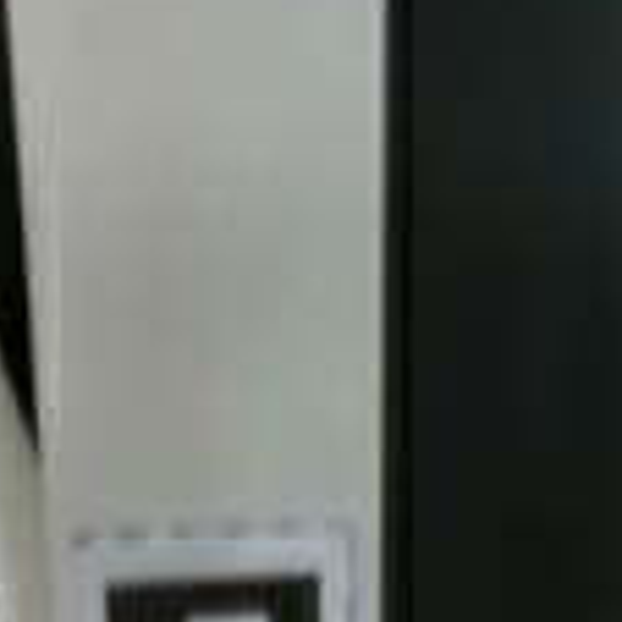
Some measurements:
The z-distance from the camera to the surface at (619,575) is 11.3 cm.
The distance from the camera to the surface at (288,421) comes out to 7.7 cm.
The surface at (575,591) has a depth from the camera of 11.3 cm.
